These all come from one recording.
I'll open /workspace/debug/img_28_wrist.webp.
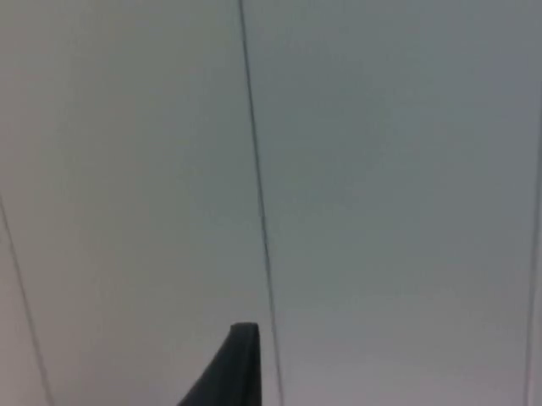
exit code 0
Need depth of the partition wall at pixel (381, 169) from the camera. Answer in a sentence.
It's 62.3 centimetres away.

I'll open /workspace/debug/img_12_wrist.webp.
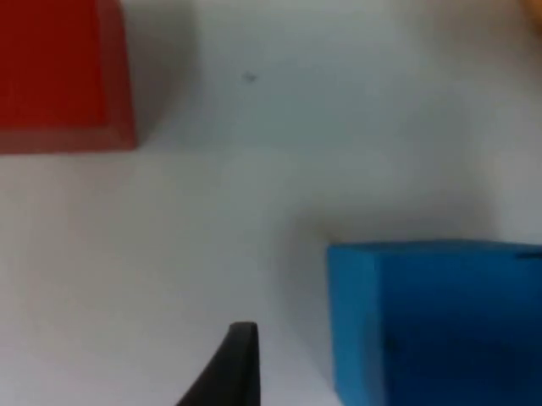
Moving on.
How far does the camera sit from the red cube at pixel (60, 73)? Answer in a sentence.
Its depth is about 10.6 centimetres.

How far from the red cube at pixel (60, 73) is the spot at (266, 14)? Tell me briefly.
Approximately 7.9 centimetres.

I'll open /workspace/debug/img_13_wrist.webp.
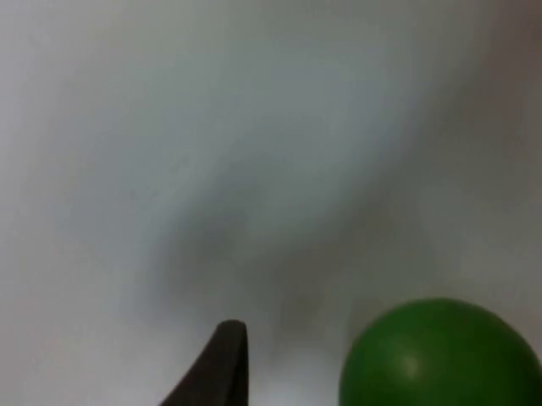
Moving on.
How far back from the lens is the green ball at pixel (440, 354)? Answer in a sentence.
I'd estimate 10.6 centimetres.

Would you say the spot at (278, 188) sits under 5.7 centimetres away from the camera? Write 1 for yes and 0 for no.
0

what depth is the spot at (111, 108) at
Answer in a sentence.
Its depth is about 13.0 centimetres.

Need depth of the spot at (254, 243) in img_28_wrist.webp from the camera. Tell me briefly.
68.9 centimetres from the camera.

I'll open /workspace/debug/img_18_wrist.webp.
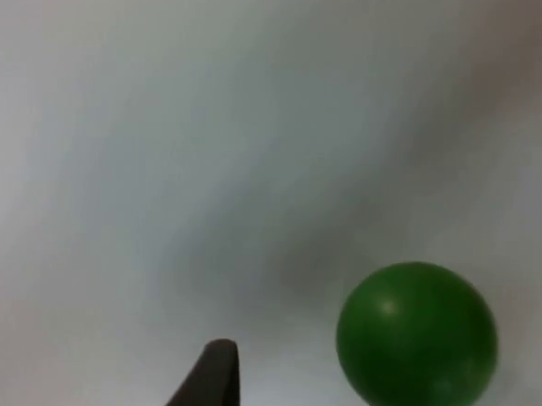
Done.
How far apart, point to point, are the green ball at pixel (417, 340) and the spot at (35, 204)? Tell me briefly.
Straight line: 12.4 centimetres.

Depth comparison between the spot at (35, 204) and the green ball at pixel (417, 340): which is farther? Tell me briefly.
Farther: the spot at (35, 204)

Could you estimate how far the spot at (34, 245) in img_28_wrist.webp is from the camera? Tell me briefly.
Depth: 76.1 centimetres.

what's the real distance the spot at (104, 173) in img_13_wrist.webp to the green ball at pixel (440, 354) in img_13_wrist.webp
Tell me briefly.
About 9.0 centimetres apart.

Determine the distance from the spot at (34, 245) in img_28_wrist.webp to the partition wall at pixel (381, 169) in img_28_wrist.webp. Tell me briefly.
Estimated: 50.7 centimetres.

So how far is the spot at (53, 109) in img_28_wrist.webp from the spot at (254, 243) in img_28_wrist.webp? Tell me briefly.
Around 31.7 centimetres.

